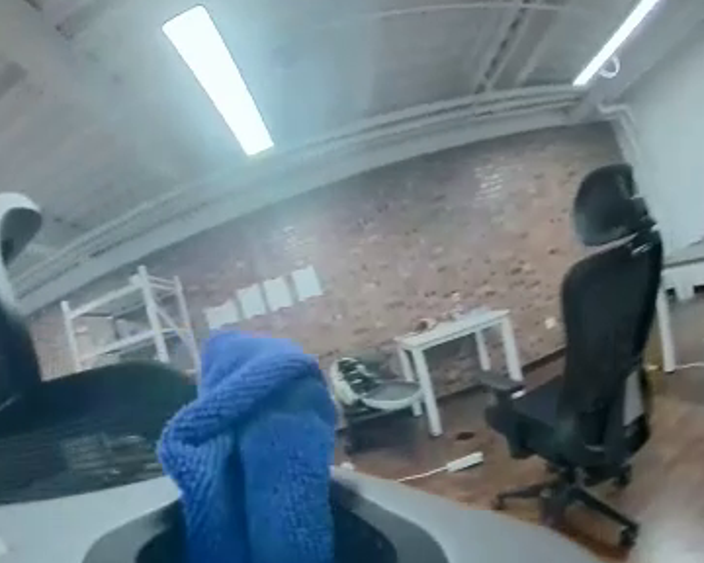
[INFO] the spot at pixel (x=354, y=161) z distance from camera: 2.89 metres
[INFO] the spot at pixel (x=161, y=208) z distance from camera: 2.37 metres
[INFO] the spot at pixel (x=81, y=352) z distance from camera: 1.92 metres
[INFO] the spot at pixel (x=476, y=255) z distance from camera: 2.87 metres
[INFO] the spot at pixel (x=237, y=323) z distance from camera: 2.63 metres
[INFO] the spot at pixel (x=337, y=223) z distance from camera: 2.81 metres
